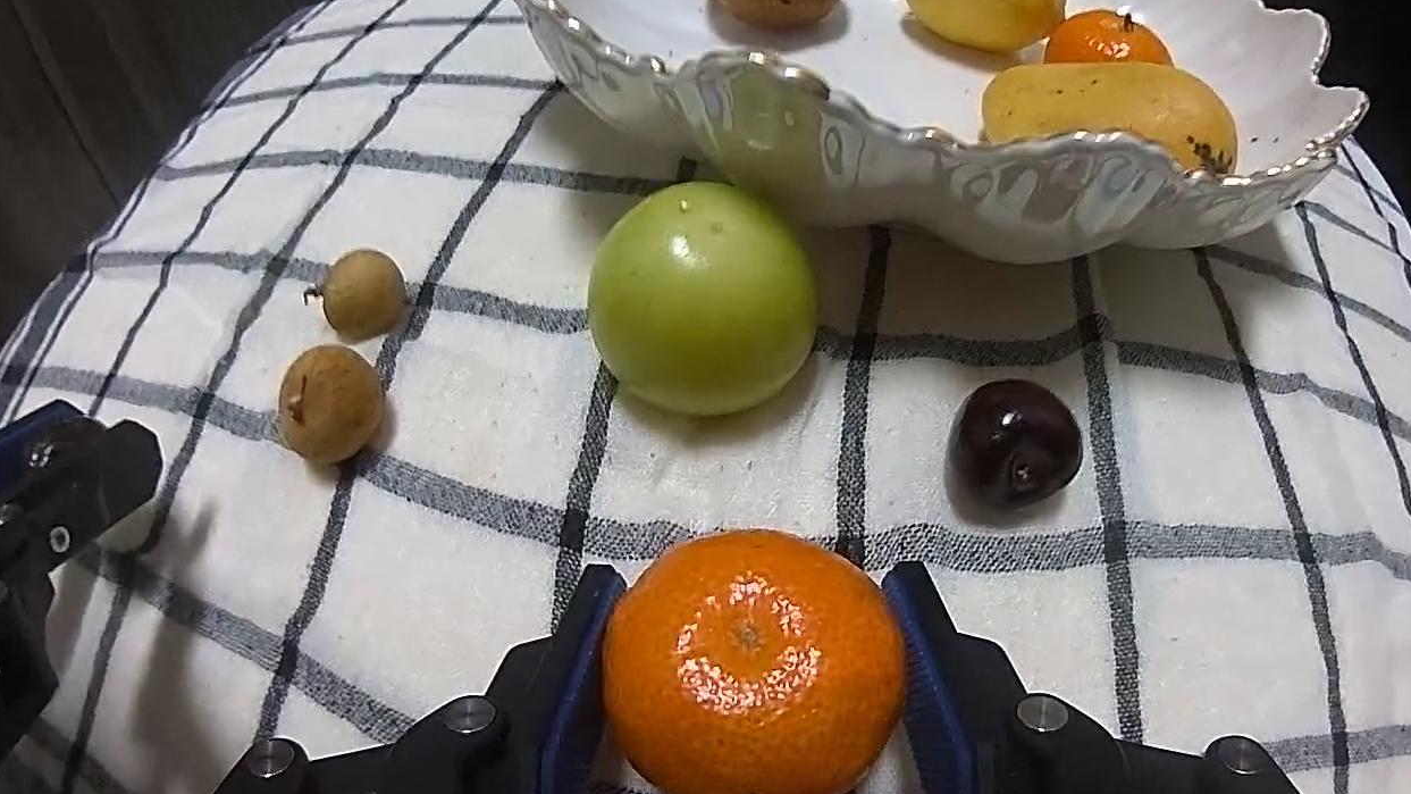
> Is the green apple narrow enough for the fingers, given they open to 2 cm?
No.
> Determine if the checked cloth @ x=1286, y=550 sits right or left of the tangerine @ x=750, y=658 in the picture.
Right.
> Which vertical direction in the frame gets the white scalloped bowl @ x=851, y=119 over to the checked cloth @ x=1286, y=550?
Down.
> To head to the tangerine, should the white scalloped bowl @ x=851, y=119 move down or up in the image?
Down.
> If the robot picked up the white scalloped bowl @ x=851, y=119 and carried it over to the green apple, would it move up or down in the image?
Down.
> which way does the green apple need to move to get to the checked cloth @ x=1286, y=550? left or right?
Right.
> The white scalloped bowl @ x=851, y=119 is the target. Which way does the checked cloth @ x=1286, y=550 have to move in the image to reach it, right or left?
Left.
